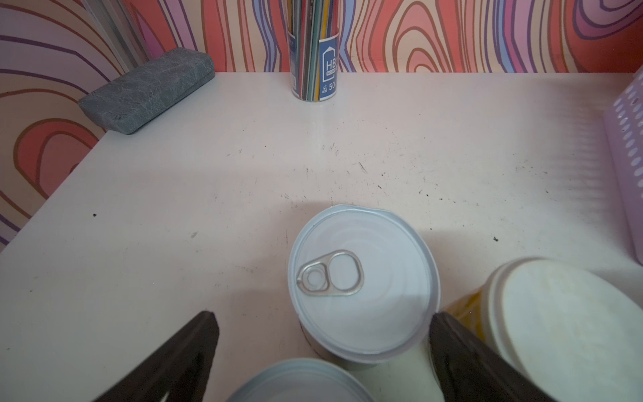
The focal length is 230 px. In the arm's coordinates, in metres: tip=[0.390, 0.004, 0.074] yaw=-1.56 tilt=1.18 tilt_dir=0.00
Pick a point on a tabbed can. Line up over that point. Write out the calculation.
Tabbed can: pixel (361, 281)
Spot straight below the gripper: (322, 328)
Error right in the image ≈ 0.019 m
Error up in the image ≈ 0.019 m
Image right, in the arm's axes = (cos(yaw), sin(yaw)) = (cos(-1.56), sin(-1.56)) = (0.011, -1.000)
Image up, in the arm's axes = (-sin(yaw), cos(yaw)) = (1.000, 0.011)
Move = error right * image right + error up * image up = 0.019 * (0.011, -1.000) + 0.019 * (1.000, 0.011) = (0.019, -0.019) m
Goal = tip + move = (0.390, 0.004) + (0.019, -0.019) = (0.409, -0.015) m
Length of the move = sqrt(0.019^2 + (-0.019)^2) = 0.027 m
Lined up before the move (within 0.02 m)? 0.027 >= 0.02, so no
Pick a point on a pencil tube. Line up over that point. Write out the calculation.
Pencil tube: pixel (315, 70)
Spot straight below the gripper: (322, 328)
Error right in the image ≈ -0.007 m
Error up in the image ≈ 0.275 m
Image right, in the arm's axes = (cos(yaw), sin(yaw)) = (cos(-1.56), sin(-1.56)) = (0.011, -1.000)
Image up, in the arm's axes = (-sin(yaw), cos(yaw)) = (1.000, 0.011)
Move = error right * image right + error up * image up = -0.007 * (0.011, -1.000) + 0.275 * (1.000, 0.011) = (0.275, 0.010) m
Goal = tip + move = (0.390, 0.004) + (0.275, 0.010) = (0.665, 0.014) m
Length of the move = sqrt(0.275^2 + 0.010^2) = 0.275 m
Lined up before the move (within 0.02 m)? 0.275 >= 0.02, so no
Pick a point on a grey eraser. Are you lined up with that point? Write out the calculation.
Grey eraser: pixel (145, 90)
Spot straight below the gripper: (322, 328)
Error right in the image ≈ -0.220 m
Error up in the image ≈ 0.255 m
Image right, in the arm's axes = (cos(yaw), sin(yaw)) = (cos(-1.56), sin(-1.56)) = (0.011, -1.000)
Image up, in the arm's axes = (-sin(yaw), cos(yaw)) = (1.000, 0.011)
Move = error right * image right + error up * image up = -0.220 * (0.011, -1.000) + 0.255 * (1.000, 0.011) = (0.253, 0.223) m
Goal = tip + move = (0.390, 0.004) + (0.253, 0.223) = (0.643, 0.227) m
Length of the move = sqrt(0.253^2 + 0.223^2) = 0.337 m
Lined up (within 0.02 m)? 0.337 >= 0.02, so no
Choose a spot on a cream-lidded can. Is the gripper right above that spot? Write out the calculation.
Cream-lidded can: pixel (556, 320)
Spot straight below the gripper: (322, 328)
Error right in the image ≈ 0.093 m
Error up in the image ≈ -0.001 m
Image right, in the arm's axes = (cos(yaw), sin(yaw)) = (cos(-1.56), sin(-1.56)) = (0.011, -1.000)
Image up, in the arm's axes = (-sin(yaw), cos(yaw)) = (1.000, 0.011)
Move = error right * image right + error up * image up = 0.093 * (0.011, -1.000) + (-0.001) * (1.000, 0.011) = (0.000, -0.093) m
Goal = tip + move = (0.390, 0.004) + (0.000, -0.093) = (0.390, -0.089) m
Length of the move = sqrt(0.000^2 + (-0.093)^2) = 0.093 m
Lined up (within 0.02 m)? 0.093 >= 0.02, so no
